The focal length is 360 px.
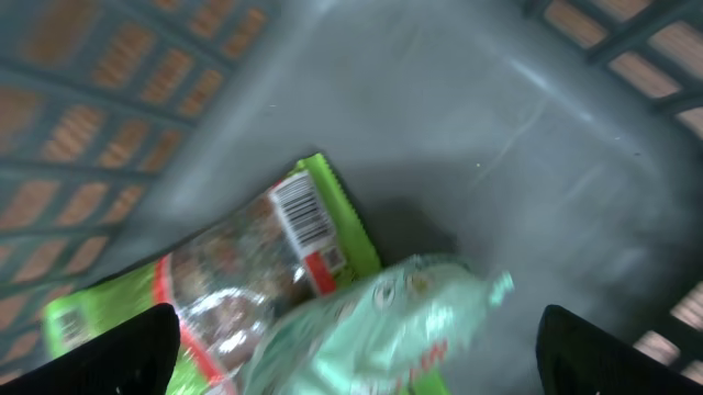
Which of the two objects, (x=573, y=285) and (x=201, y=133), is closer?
(x=573, y=285)

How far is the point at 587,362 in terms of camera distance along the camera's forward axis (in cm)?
6.8

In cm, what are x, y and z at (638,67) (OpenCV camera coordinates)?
(12.0, -5.6, 14.9)

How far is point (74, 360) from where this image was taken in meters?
0.064

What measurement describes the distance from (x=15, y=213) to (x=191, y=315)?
87 mm

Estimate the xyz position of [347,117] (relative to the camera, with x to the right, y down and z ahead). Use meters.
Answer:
(-0.003, -0.045, 0.198)

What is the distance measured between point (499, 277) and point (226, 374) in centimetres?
15.0

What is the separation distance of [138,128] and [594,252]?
9.17 inches

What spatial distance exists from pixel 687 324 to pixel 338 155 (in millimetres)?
174

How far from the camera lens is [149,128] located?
17.5 cm

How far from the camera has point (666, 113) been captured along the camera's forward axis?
15.6 cm

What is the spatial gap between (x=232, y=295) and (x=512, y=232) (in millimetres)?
150

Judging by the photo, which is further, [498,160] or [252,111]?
[252,111]

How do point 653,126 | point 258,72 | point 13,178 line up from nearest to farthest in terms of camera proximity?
point 13,178, point 653,126, point 258,72

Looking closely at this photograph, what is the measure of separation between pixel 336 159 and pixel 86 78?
116 millimetres

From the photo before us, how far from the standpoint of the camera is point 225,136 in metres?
0.208

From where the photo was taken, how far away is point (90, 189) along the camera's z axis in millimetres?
171

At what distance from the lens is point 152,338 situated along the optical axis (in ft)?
0.269

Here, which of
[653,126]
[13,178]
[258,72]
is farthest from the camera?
[258,72]

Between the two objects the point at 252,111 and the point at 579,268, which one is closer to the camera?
the point at 579,268

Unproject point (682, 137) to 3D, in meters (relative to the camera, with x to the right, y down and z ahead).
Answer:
(0.146, -0.027, 0.157)

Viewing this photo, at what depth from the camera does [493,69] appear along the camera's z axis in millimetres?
184

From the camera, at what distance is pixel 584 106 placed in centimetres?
17.5
